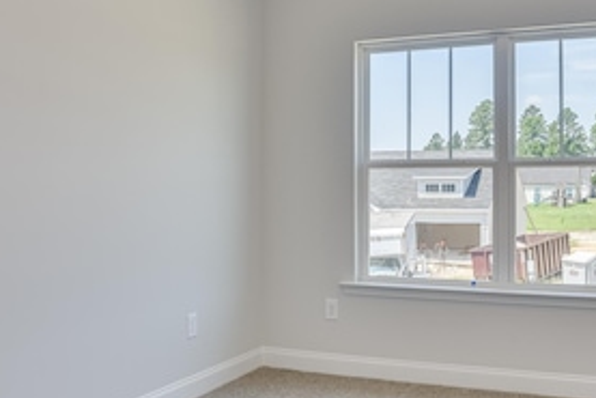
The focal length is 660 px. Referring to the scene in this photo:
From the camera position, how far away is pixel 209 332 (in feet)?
12.2

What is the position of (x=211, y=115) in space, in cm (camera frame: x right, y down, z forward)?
(-46, -47, 371)

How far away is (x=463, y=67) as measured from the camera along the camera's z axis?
3702mm

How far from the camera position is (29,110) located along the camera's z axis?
266 centimetres

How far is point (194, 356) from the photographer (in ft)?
11.8

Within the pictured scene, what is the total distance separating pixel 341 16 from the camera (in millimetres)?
3925

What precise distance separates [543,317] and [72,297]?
7.58 feet

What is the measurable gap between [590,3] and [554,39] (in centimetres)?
26

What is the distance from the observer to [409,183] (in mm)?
3855

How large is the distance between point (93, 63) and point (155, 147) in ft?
1.75

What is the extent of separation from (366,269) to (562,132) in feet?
4.53

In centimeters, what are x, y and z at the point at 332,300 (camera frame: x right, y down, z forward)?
(22, 60, 397)

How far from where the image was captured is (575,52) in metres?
3.40

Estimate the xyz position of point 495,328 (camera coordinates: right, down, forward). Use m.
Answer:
(1.09, 0.70, 3.54)

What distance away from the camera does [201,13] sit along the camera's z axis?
3603 mm

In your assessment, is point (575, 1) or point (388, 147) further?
point (388, 147)

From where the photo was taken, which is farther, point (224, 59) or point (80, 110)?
point (224, 59)

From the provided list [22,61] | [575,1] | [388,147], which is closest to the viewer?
[22,61]

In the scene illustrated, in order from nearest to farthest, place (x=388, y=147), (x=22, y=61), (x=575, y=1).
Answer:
(x=22, y=61) → (x=575, y=1) → (x=388, y=147)

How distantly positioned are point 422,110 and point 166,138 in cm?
147

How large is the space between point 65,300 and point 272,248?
5.03 feet

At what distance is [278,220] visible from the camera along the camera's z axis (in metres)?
4.13
